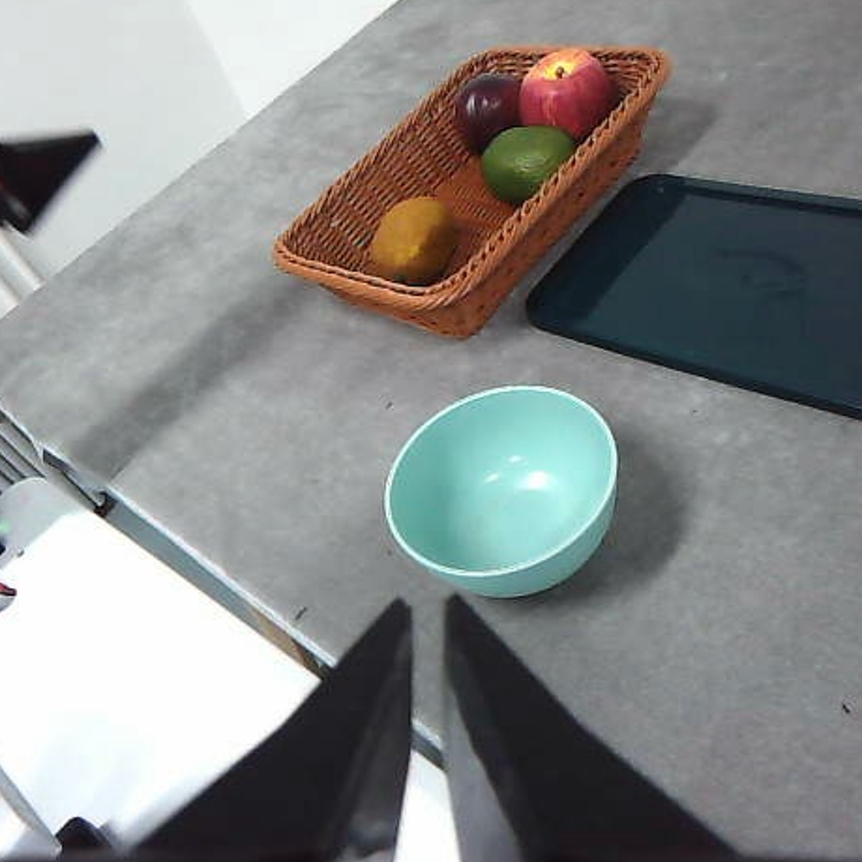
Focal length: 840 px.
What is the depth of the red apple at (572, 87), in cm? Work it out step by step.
Physical span ≈ 6.2 cm
Edge pixels: (536, 124), (598, 62)
Apparent span = sqrt((598 - 536)^2 + (124 - 62)^2) = 88 px
Distance from the camera = focal length * physical span / apparent span = 840 * 6.2 / 88 = 59.2 cm
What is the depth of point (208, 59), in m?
1.596
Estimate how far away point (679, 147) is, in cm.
64.3
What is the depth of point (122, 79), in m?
1.506
